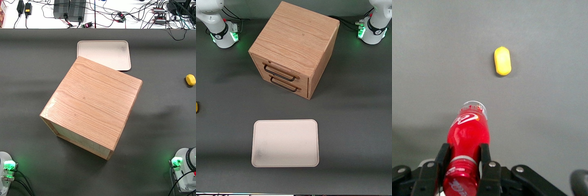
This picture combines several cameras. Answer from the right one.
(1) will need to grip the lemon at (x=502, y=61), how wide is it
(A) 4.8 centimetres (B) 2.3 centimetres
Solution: A
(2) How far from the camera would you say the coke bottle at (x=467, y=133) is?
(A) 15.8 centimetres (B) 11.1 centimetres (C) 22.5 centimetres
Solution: A
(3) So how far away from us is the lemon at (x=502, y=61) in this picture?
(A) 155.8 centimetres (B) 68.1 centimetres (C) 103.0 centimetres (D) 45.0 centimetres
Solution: D
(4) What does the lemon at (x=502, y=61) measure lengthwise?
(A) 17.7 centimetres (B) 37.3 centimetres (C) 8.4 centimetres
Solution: C
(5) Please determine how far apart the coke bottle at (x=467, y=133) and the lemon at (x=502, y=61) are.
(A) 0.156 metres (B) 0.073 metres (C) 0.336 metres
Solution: C
